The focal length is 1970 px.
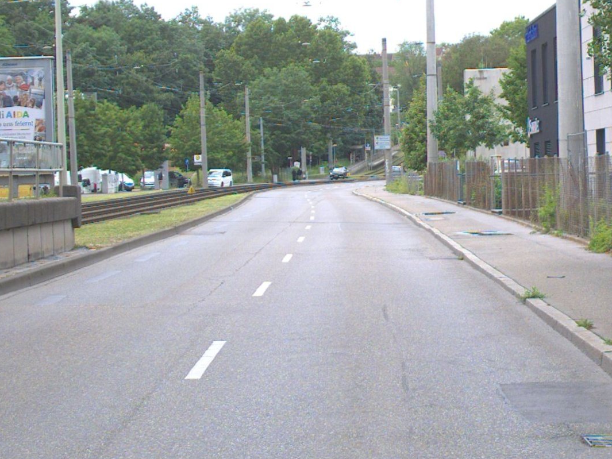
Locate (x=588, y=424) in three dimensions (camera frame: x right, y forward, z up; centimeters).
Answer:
(169, 1177, -116)

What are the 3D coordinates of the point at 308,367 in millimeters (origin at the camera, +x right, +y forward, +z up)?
(20, 15047, -1048)

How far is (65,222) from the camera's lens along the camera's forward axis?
3030 cm

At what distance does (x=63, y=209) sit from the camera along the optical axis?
3018cm

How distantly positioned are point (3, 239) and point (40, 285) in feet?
3.14

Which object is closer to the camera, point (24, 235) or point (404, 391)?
point (404, 391)

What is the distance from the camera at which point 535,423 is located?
11796 mm

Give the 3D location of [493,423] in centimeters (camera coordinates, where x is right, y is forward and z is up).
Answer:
(112, 1175, -115)

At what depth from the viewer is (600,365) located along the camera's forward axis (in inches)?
595

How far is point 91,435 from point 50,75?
2311 cm

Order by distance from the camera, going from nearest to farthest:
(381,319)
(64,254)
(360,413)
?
1. (360,413)
2. (381,319)
3. (64,254)

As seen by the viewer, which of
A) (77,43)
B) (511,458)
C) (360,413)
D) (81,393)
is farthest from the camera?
(77,43)

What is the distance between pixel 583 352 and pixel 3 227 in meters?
10.9

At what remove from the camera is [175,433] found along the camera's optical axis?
37.4ft

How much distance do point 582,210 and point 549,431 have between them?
1110 inches

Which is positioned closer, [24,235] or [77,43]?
[24,235]

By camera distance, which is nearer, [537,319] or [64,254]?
[537,319]

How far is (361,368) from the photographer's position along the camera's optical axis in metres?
15.0

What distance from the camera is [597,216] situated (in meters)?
36.7

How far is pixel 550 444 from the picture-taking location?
11.0m

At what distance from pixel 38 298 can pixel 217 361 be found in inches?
315

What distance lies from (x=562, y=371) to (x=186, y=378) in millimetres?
2800

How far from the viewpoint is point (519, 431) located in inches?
453
